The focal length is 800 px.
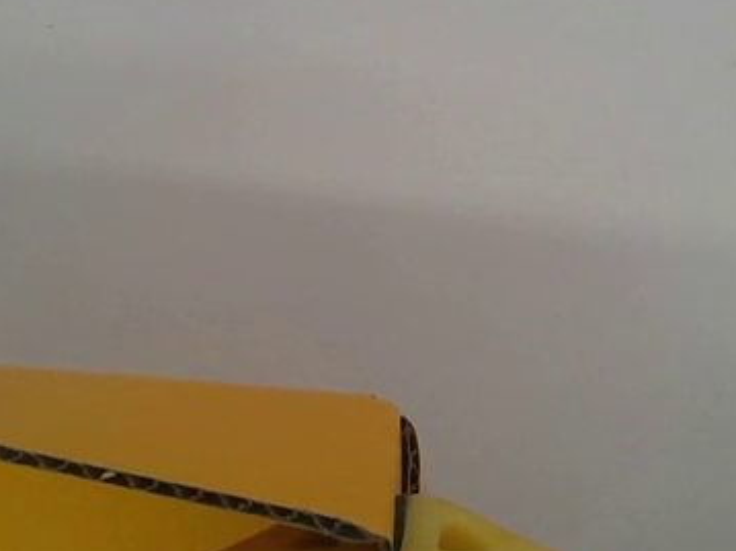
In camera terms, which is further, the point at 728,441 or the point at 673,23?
the point at 673,23

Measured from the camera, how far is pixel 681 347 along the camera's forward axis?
22.1 cm

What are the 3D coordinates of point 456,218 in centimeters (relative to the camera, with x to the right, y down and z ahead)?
(2.7, -1.8, 24.5)

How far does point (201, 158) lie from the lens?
0.26 metres

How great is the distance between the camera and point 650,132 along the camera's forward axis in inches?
9.92

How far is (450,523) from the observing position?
0.280 ft

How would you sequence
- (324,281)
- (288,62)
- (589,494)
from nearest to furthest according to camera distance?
(589,494), (324,281), (288,62)

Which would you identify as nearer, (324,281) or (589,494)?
(589,494)

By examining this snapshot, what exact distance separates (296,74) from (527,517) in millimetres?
162

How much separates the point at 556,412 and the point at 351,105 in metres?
0.12

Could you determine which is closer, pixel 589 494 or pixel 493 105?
pixel 589 494

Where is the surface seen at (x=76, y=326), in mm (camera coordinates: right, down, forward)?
(-87, 15, 241)

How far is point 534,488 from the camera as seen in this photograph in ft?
0.69

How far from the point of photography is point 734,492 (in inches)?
8.02

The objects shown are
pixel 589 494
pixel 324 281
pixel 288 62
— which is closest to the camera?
pixel 589 494

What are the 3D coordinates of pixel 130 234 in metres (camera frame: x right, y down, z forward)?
(-0.074, -0.013, 0.253)

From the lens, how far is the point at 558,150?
0.25 m

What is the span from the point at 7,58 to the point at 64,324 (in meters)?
0.11

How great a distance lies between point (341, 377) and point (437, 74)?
0.11 metres

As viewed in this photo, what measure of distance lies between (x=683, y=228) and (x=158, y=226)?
0.528ft

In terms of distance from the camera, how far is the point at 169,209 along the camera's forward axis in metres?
0.26

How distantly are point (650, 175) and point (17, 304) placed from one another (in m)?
0.20

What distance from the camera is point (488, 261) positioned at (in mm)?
238
